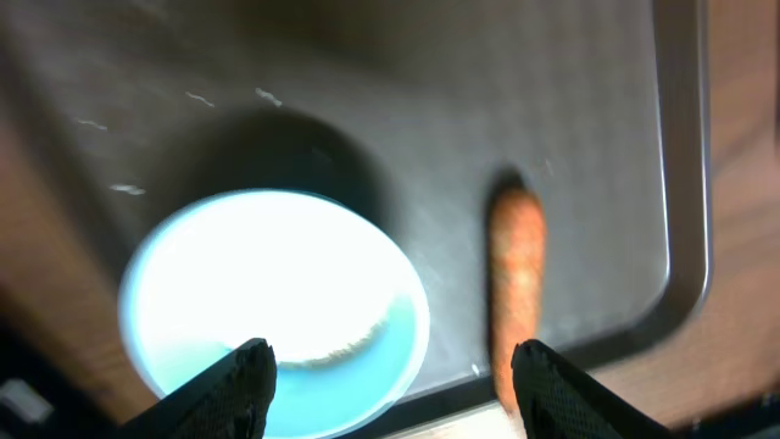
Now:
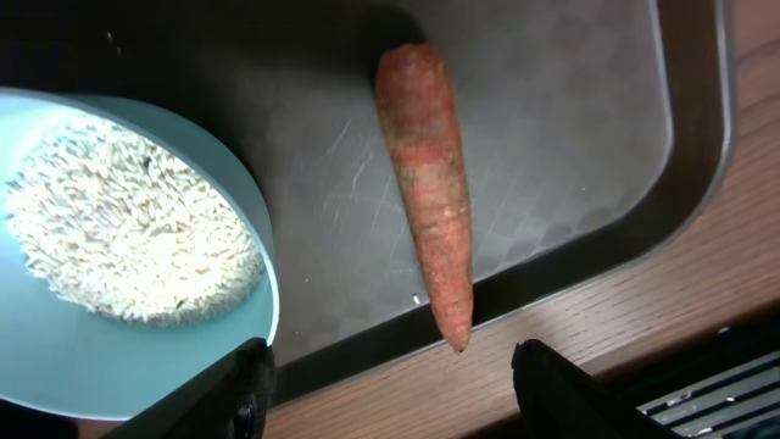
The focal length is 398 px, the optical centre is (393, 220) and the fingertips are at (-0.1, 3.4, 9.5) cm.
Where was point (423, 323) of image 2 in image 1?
[478, 388]
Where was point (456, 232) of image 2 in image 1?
[529, 318]
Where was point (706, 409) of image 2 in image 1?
out of view
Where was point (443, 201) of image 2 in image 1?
[526, 296]
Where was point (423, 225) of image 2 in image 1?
[509, 311]
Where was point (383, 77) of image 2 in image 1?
[503, 209]
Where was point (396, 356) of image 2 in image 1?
[445, 415]
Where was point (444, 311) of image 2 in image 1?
[506, 376]
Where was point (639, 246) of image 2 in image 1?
[644, 344]
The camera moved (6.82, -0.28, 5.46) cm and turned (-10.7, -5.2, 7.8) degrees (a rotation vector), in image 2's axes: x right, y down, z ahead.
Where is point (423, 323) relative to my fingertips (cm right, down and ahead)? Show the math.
Same point in image 1: (478, 388)
Lens distortion: small
Without the rotation = (478, 388) rotated by (10.7, 5.2, -7.8) degrees = (527, 294)
Parallax in x = 527 - 423 = 104 px
Pixels from centre = 527 - 393 = 134 px
Depth = (focal length · move right - pixels from centre · move ahead) / parallax = (398 · 6.82 - 134 · 5.46) / 104 = (2714.36 - 731.64) / 104 = 1982.72 / 104 = 19.1 cm
Right of the camera = (x - centre x) · depth / focal length = (423 - 393) · 19.1 / 398 = 1.4 cm
Down from the camera = (y - centre y) · depth / focal length = (323 - 220) · 19.1 / 398 = 4.9 cm
From the fingertips = (right, down, depth) - fingertips = (1.4, 4.9, 19.1) - (-0.1, 3.4, 9.5) = (1.5, 1.5, 9.6) cm
Between the fingers? no
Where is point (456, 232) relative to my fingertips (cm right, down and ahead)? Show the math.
Same point in image 1: (529, 318)
Lens distortion: small
Without the rotation = (529, 318) rotated by (10.7, 5.2, -7.8) degrees = (574, 222)
Parallax in x = 574 - 456 = 118 px
Pixels from centre = 574 - 393 = 181 px
Depth = (focal length · move right - pixels from centre · move ahead) / parallax = (398 · 6.82 - 181 · 5.46) / 118 = (2714.36 - 988.26) / 118 = 1726.1 / 118 = 14.6 cm
Right of the camera = (x - centre x) · depth / focal length = (456 - 393) · 14.6 / 398 = 2.3 cm
Down from the camera = (y - centre y) · depth / focal length = (232 - 220) · 14.6 / 398 = 0.4 cm
From the fingertips = (right, down, depth) - fingertips = (2.3, 0.4, 14.6) - (-0.1, 3.4, 9.5) = (2.4, -3.0, 5.1) cm
Between the fingers? no
